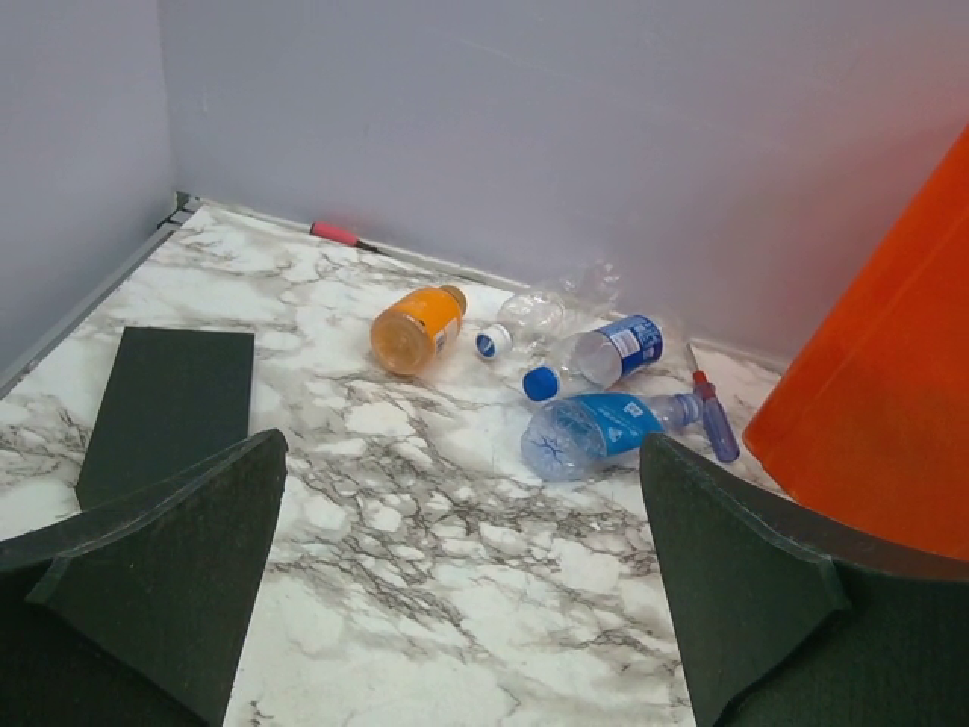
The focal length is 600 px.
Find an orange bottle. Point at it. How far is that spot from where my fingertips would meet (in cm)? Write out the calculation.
Where the fingertips would meet: pixel (462, 446), depth: about 14.9 cm
Orange bottle: pixel (412, 332), depth: about 52.1 cm
Forward = object depth - fingertip depth = 52.1 - 14.9 = 37.2 cm
Right of the fingertips: about -6.1 cm
Down from the fingertips: about -5.3 cm
Straight-line distance = sqrt(forward^2 + right^2 + down^2) = sqrt(37.2^2 + (-6.1)^2 + (-5.3)^2) = 38.1 cm
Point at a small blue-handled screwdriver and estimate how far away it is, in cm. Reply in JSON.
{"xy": [718, 427], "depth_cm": 60.5}
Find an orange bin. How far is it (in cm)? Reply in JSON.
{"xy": [859, 432], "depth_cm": 51.2}
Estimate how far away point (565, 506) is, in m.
0.497
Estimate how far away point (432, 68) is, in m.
0.591
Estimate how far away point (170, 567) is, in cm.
9.5
